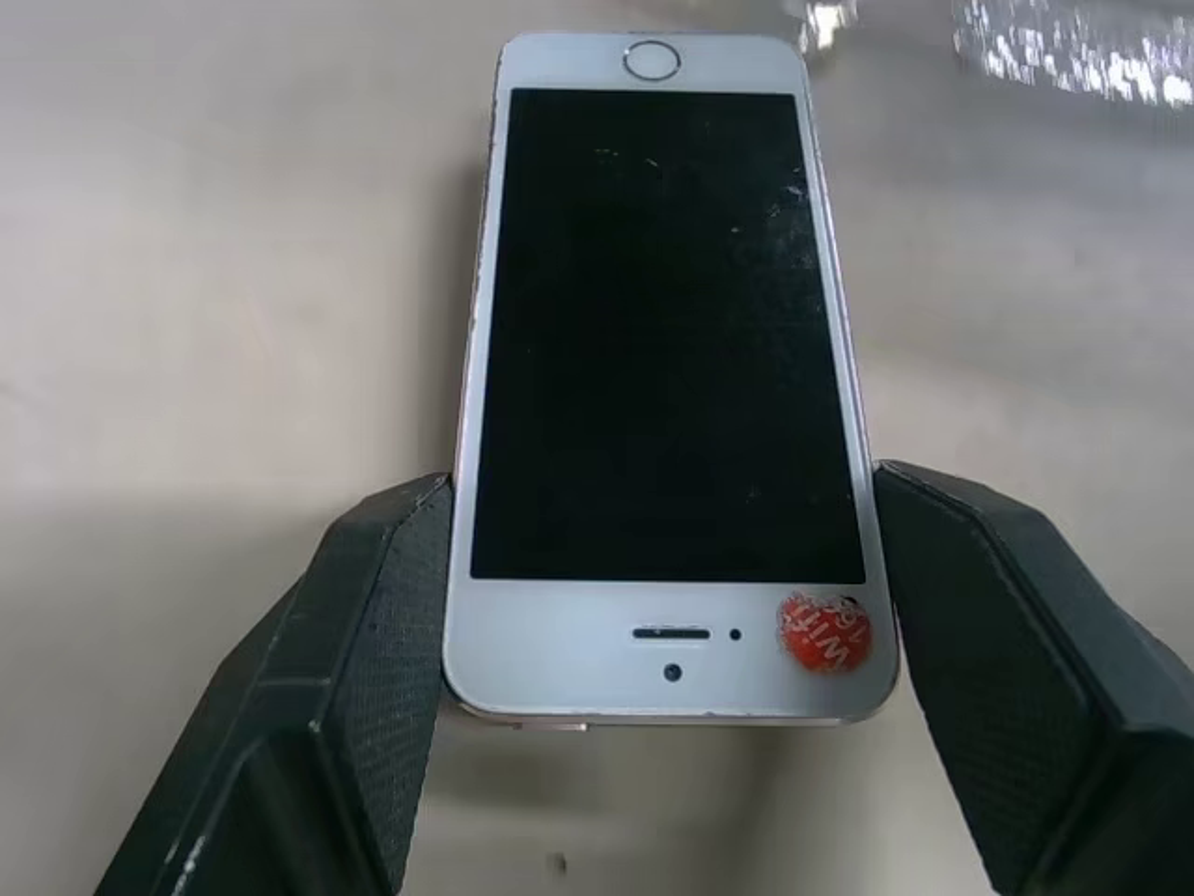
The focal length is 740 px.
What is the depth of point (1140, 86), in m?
0.178
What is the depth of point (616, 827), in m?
0.091
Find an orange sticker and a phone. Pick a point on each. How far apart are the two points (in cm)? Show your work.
Orange sticker: pixel (823, 630), depth ≈ 9.0 cm
Phone: pixel (668, 551), depth ≈ 9.7 cm
Gap in the image plane ≈ 2.0 cm
Depth gap = 9.7 - 9.0 = 0.7 cm
Straight-line distance = sqrt(gap in the image plane^2 + depth gap^2) = sqrt(2.0^2 + 0.7^2) = 2.1 cm
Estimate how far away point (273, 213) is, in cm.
13.4
